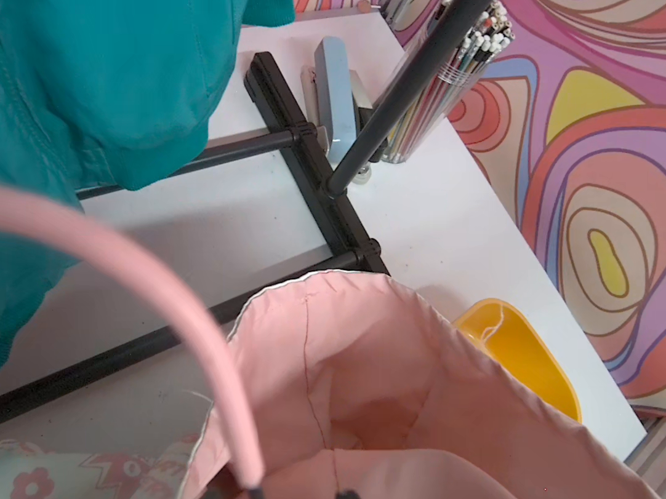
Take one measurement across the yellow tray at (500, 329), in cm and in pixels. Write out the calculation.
Physical size ≈ 14.2 cm
Opposite edges: (472, 306), (576, 395)
Apparent size = √((576 − 472)² + (395 − 306)²) = 137 px
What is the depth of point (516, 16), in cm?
57.7
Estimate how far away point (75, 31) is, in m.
0.185
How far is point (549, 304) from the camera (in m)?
0.574
